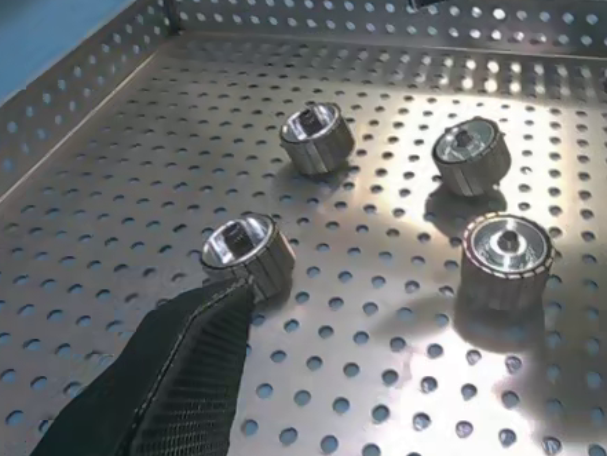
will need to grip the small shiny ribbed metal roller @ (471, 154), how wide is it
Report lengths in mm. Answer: 34 millimeters wide.
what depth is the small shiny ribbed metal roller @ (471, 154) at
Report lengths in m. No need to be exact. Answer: It's roughly 0.25 meters from the lens.
